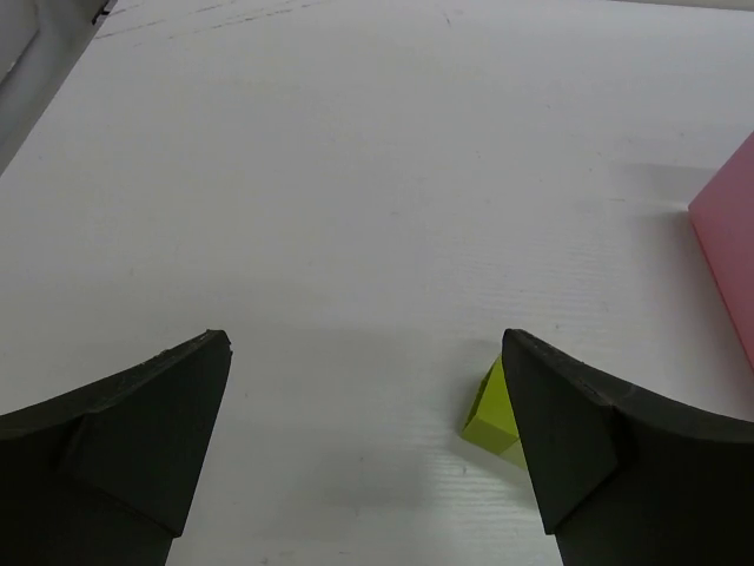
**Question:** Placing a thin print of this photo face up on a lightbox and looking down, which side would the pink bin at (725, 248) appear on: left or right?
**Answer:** right

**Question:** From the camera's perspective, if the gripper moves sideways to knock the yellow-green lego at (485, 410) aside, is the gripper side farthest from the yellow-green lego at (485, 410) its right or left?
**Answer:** left

